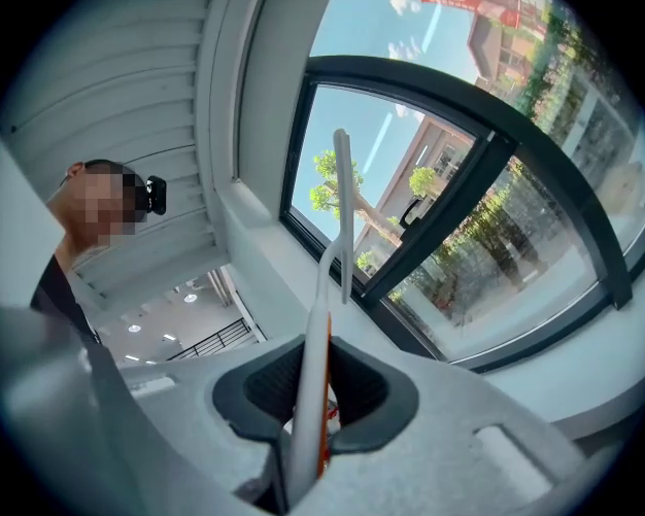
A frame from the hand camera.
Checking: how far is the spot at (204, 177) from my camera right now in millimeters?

1116

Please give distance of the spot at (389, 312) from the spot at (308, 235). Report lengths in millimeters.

630

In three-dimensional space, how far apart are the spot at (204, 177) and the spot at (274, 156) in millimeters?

904

